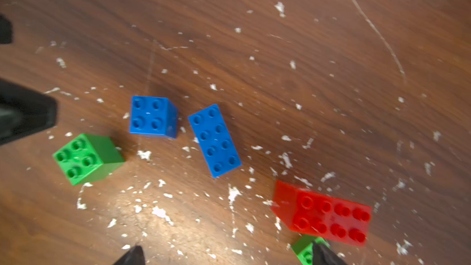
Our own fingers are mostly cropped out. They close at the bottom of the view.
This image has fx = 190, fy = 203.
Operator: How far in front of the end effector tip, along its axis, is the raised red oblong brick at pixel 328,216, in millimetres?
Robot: 50 mm
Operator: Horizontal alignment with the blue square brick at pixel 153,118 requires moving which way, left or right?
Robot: left
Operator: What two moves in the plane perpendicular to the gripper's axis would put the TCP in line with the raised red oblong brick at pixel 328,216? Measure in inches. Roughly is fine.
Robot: 3 in right, 1 in down
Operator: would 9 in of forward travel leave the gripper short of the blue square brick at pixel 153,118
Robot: no
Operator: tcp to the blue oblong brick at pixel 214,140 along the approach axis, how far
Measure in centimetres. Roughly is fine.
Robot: 11 cm
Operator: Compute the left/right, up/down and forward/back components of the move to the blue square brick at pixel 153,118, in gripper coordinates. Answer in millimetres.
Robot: 64 mm left, 38 mm up, 100 mm forward
